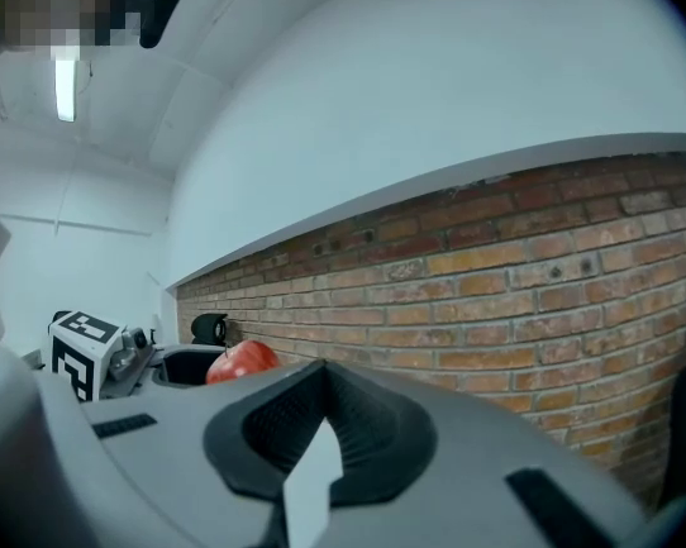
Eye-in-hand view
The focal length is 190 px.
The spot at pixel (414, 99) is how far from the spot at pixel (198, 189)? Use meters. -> 1.418 meters
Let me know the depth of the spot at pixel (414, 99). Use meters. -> 0.331 meters
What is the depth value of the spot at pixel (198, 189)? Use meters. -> 1.083 meters
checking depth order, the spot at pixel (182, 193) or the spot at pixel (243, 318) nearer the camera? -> the spot at pixel (243, 318)
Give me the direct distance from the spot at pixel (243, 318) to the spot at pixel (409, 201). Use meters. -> 0.891 meters
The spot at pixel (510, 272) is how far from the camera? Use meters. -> 0.345 meters
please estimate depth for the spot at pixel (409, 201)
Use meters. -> 0.479 meters
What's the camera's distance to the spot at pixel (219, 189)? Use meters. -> 0.835 meters
